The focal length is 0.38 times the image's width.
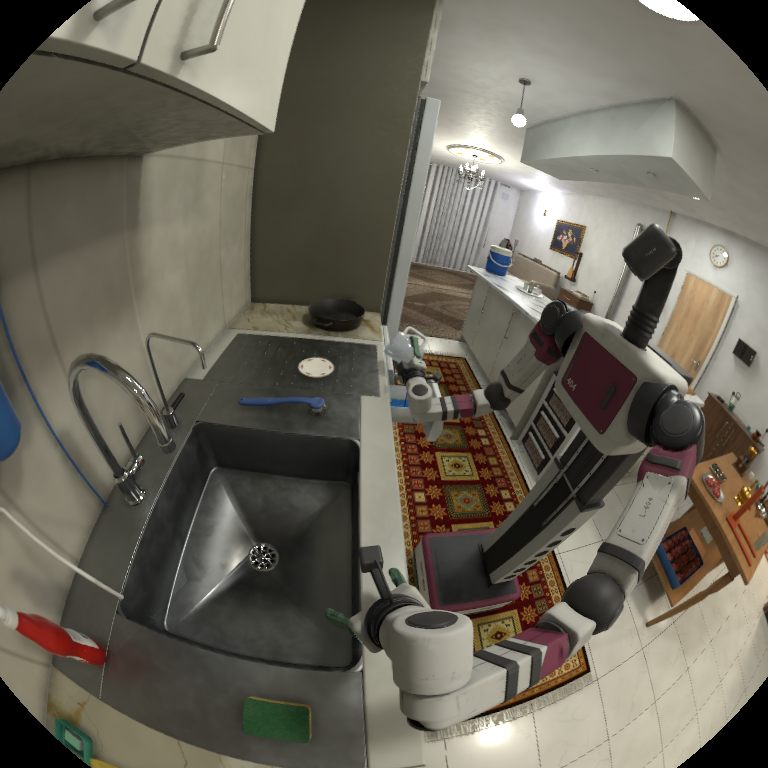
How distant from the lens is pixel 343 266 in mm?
1264

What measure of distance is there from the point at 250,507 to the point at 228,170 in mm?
1127

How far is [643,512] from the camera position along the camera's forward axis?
0.245 meters

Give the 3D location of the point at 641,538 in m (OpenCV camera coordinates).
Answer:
(0.319, 0.191, 0.222)

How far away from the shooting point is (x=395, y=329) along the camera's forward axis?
1519 mm

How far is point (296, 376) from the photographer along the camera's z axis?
88.0 cm

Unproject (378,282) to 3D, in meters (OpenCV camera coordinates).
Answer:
(-0.026, -0.480, 1.320)

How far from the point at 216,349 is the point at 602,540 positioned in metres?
2.450

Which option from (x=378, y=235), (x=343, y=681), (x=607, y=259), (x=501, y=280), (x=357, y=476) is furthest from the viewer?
(x=607, y=259)

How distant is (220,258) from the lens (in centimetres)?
89.9

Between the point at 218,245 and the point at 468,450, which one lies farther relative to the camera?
the point at 468,450

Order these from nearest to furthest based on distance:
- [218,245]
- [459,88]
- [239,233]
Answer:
[218,245] < [239,233] < [459,88]

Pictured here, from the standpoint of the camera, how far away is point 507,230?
6.933 m

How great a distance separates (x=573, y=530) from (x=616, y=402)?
1.779 feet

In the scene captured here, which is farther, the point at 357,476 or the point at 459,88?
the point at 459,88

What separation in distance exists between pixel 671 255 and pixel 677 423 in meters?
0.275

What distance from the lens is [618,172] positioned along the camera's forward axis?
1366 millimetres

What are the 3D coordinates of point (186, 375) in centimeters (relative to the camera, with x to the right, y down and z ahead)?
(-63.7, -2.7, 79.0)

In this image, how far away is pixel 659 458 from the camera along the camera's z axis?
27.1 cm

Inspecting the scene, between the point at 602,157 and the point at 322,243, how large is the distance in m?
2.210

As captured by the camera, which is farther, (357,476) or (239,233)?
(239,233)

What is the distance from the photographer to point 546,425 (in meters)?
1.771

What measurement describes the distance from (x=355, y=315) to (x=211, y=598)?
1212mm
